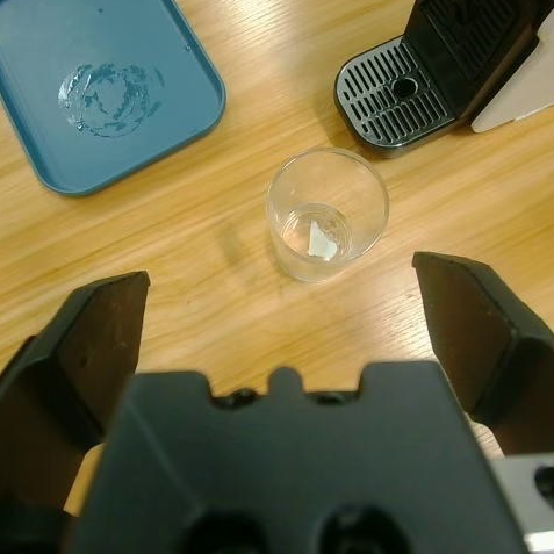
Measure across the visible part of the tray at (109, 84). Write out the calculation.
True size ≈ 17.0 cm
Edges: (6, 107), (184, 21)
Apparent size = √((184 − 6)² + (107 − 21)²) = 198 px
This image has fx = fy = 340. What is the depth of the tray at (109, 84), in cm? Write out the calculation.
Depth = focal length × true size ÷ apparent size = 340 × 17.0 ÷ 198 = 29.2 cm
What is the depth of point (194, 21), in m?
0.306
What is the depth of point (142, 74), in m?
0.297
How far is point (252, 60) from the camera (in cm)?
30.1
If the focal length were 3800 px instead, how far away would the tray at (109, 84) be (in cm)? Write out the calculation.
Depth = focal length × true size ÷ apparent size = 3800 × 17.0 ÷ 198 = 326.3 cm
